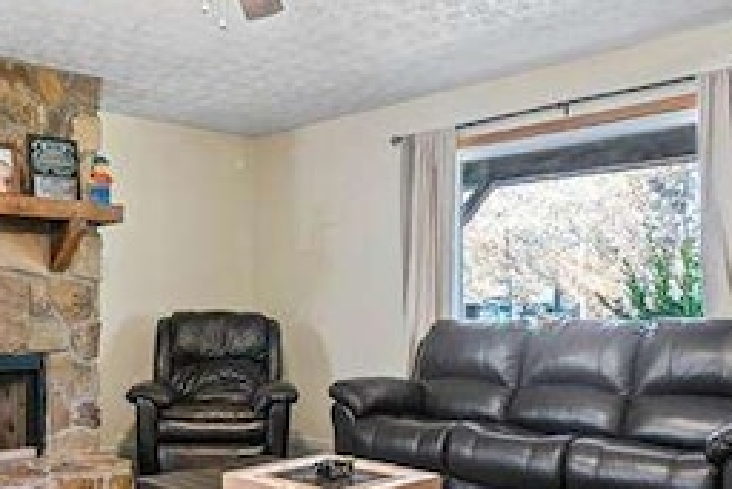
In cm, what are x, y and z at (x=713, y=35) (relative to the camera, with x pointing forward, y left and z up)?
(446, -173, 105)

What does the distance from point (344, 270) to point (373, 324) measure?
48cm

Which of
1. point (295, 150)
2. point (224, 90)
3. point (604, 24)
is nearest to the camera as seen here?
point (604, 24)

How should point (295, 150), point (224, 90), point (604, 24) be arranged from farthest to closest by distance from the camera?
point (295, 150), point (224, 90), point (604, 24)

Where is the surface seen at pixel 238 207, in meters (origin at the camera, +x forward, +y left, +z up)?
(6.71, 1.07, 0.30)

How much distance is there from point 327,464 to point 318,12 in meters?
2.14

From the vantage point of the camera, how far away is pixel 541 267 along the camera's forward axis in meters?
5.30

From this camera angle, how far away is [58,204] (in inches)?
178

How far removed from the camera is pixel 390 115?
19.3 ft

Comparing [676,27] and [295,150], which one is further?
[295,150]

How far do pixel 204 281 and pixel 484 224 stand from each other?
2.24 m

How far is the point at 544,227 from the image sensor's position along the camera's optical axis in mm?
5316

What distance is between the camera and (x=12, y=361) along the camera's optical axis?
14.8ft

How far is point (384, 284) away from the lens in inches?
231

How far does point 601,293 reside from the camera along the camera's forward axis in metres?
5.06

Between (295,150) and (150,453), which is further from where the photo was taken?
(295,150)

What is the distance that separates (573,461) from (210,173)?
151 inches

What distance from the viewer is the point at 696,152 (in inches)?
182

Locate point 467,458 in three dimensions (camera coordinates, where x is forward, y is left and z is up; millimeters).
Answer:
(3957, -456, -1011)

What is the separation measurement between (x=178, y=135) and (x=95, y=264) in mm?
1646

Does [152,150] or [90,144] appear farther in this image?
[152,150]

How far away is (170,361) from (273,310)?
3.95 ft

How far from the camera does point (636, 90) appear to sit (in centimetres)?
471
